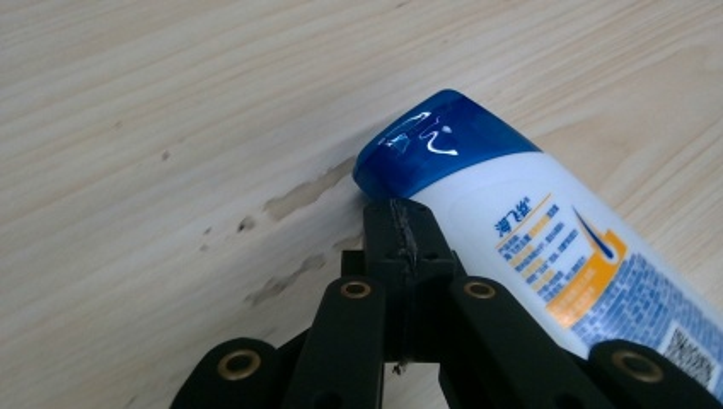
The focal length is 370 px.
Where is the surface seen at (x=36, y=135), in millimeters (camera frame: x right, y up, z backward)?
(-118, 25, -133)

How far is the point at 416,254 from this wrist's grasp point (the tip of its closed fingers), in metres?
0.04

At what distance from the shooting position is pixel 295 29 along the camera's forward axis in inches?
6.15

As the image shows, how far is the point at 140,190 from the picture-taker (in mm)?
131

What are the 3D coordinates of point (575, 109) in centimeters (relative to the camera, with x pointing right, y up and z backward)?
(9.1, 4.0, -15.6)

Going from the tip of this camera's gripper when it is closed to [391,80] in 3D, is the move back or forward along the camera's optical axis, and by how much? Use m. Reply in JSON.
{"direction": "forward", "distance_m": 0.039}

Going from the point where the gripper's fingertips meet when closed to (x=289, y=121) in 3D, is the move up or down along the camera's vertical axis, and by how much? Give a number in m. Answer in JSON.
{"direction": "up", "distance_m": 0.040}

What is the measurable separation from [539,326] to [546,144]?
0.11 meters

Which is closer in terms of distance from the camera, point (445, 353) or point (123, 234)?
point (445, 353)

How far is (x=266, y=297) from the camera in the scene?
0.12 m

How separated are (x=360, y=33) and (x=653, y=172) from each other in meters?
0.14

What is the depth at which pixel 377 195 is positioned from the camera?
0.12 meters

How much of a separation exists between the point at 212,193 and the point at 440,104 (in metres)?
0.09

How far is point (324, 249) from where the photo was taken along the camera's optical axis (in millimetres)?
130

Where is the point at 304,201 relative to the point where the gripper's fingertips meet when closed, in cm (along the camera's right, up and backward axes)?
(-3.0, 0.8, -2.1)

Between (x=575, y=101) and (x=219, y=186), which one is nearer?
(x=219, y=186)

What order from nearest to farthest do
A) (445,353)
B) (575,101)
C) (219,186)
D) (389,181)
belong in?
(445,353) < (389,181) < (219,186) < (575,101)

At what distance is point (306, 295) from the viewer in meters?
0.12

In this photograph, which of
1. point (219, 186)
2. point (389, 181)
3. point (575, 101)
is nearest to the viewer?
point (389, 181)

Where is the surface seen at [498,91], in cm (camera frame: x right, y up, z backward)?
(5.8, 4.8, -15.6)

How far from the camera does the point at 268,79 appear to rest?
148 mm

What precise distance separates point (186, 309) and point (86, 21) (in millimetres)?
125

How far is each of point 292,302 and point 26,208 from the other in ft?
0.32

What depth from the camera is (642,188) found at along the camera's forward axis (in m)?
0.15

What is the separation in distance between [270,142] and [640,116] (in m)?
0.16

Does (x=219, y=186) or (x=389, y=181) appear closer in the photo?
(x=389, y=181)

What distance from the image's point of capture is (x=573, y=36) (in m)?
0.17
